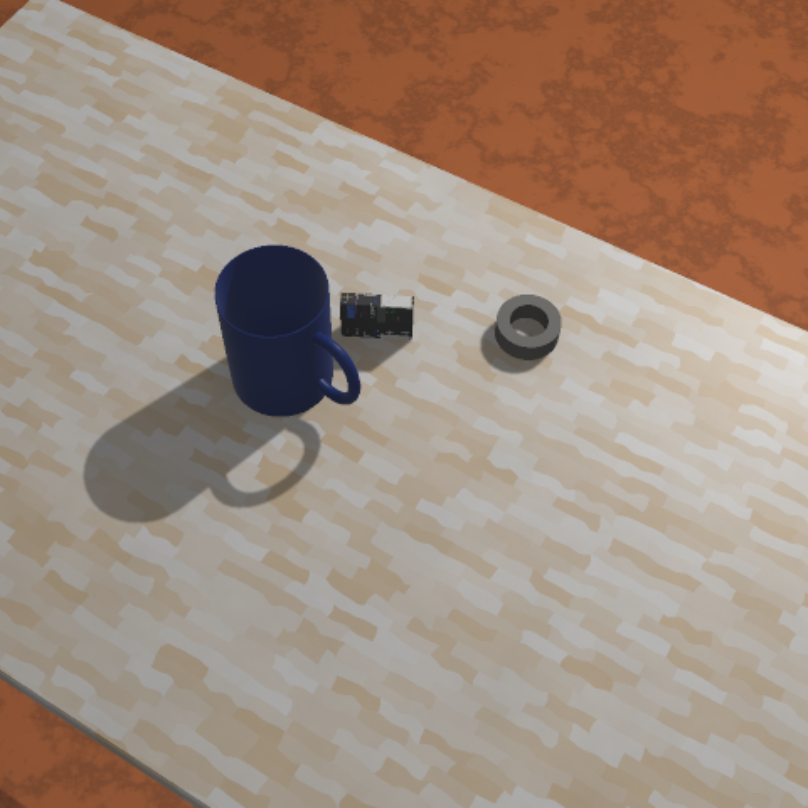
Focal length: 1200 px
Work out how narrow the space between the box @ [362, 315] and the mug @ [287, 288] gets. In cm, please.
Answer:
Approx. 1.8 cm
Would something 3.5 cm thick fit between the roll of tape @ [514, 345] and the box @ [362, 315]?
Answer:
Yes
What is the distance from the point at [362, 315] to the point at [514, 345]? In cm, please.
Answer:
Approx. 12.7 cm
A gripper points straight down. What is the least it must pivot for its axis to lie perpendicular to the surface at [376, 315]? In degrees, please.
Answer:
Approx. 89°
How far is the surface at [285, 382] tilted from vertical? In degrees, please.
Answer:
Approx. 0°
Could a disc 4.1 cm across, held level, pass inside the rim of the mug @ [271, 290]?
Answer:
Yes
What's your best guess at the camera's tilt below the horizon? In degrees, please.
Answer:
Approx. 59°
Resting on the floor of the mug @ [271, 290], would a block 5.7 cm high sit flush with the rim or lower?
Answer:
Yes
